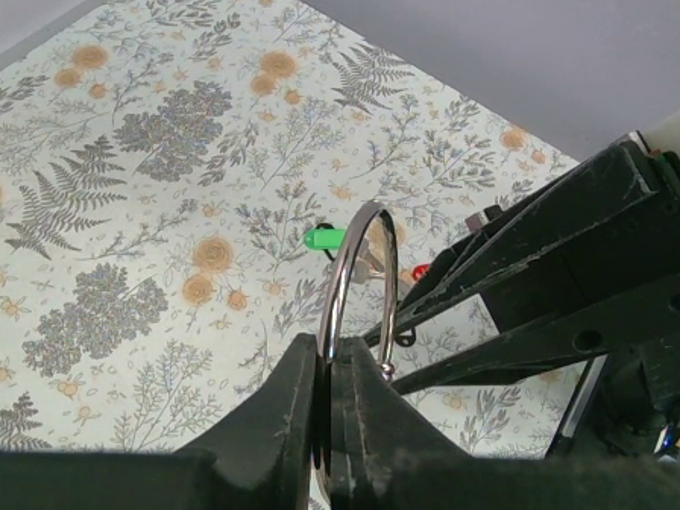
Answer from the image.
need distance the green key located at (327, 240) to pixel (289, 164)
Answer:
Around 10.7 cm, point to point.
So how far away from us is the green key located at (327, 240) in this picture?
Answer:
About 60.8 cm from the camera.
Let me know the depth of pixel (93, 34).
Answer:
Looks like 70.8 cm.
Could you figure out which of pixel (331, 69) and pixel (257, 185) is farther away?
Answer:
The farther one is pixel (331, 69).
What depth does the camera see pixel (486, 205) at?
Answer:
It's about 67.3 cm away.
